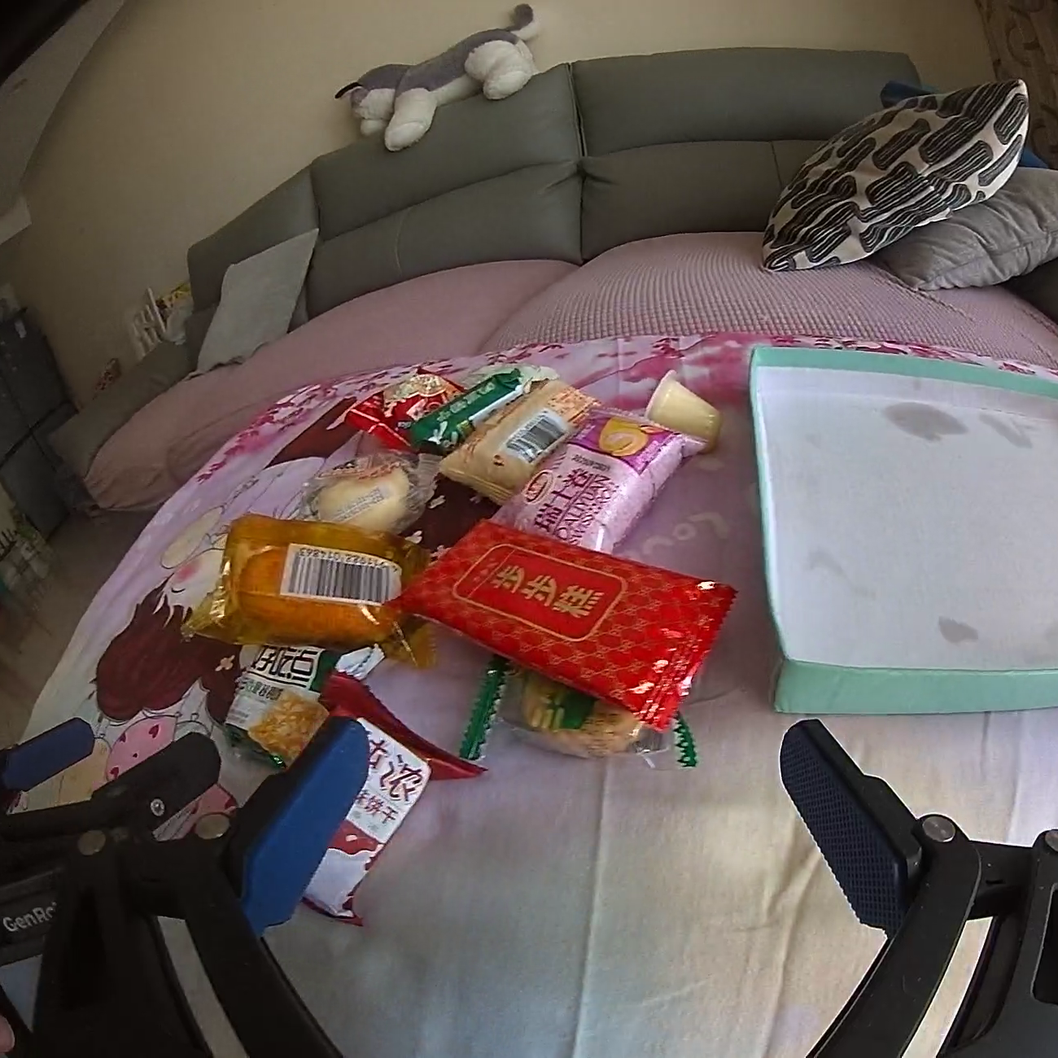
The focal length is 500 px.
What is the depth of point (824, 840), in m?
0.08
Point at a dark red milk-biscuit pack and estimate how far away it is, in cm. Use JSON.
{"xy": [382, 805], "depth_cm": 14.0}
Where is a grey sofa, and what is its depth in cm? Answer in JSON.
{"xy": [642, 203], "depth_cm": 76.4}
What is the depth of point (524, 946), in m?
0.12
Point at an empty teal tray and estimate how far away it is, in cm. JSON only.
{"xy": [994, 688], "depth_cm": 11.3}
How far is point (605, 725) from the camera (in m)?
0.15
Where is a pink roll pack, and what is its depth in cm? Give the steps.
Location: (603, 479)
Endpoints: (561, 447), (640, 517)
Size in the image = sqrt((640 - 561)**2 + (517 - 447)**2) = 106 px
Real size ~ 4.9 cm
Distance = focal length * real size / size in the image = 500 * 4.9 / 106 = 23.1 cm
